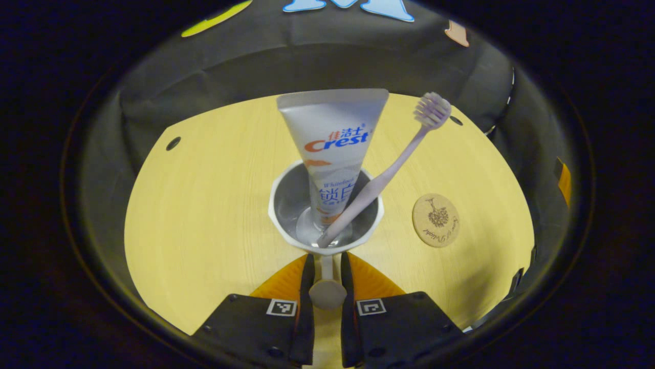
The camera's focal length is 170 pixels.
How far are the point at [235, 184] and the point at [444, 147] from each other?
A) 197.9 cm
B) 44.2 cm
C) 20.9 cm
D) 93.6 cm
B)
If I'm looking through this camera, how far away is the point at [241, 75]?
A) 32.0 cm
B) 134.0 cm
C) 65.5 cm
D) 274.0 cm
A)
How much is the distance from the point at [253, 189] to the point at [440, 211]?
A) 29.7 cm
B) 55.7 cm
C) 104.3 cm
A)
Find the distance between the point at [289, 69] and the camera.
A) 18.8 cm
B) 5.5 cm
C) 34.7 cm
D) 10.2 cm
C)
